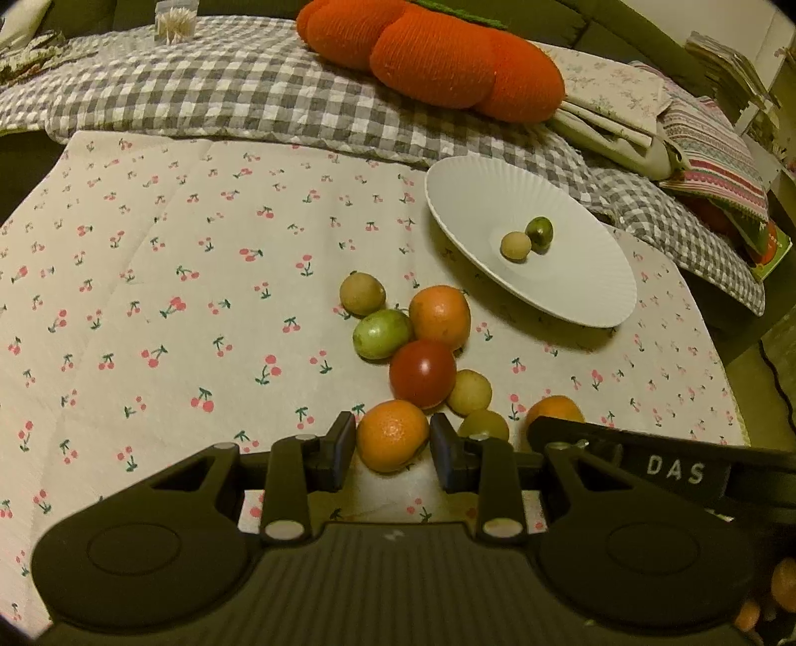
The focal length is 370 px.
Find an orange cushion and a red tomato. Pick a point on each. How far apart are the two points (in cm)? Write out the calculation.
Orange cushion: at (438, 55), depth ≈ 28.2 cm
Red tomato: at (423, 374), depth ≈ 19.0 cm
Difference across the image ≈ 29.2 cm
Depth difference = 28.2 - 19.0 = 9.2 cm
Straight-line distance = sqrt(difference across the image^2 + depth difference^2) = sqrt(29.2^2 + 9.2^2) = 30.6 cm
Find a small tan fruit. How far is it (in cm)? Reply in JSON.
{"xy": [514, 246], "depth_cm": 29.7}
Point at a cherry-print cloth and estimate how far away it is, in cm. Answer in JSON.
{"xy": [149, 308], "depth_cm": 19.4}
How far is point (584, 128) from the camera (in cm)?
47.6
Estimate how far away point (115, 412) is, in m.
0.154
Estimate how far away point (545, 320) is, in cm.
27.7
